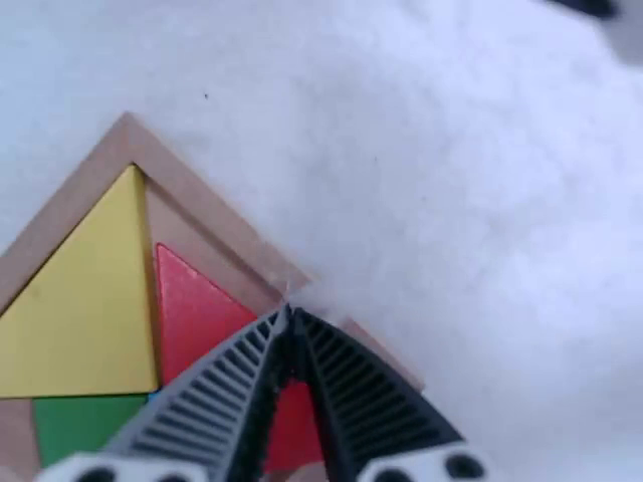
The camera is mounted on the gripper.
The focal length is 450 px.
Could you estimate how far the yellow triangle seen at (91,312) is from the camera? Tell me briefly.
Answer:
In camera coordinates, the yellow triangle seen at (91,312) has a depth of 13.6 centimeters.
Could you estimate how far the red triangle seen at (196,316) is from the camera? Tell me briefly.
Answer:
In camera coordinates, the red triangle seen at (196,316) has a depth of 13.7 centimeters.
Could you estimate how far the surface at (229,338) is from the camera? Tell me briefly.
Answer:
In camera coordinates, the surface at (229,338) has a depth of 10.9 centimeters.
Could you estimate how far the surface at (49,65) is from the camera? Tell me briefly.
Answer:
In camera coordinates, the surface at (49,65) has a depth of 12.8 centimeters.
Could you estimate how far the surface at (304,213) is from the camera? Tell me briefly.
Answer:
In camera coordinates, the surface at (304,213) has a depth of 13.5 centimeters.
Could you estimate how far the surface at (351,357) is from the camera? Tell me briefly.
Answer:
In camera coordinates, the surface at (351,357) has a depth of 10.2 centimeters.
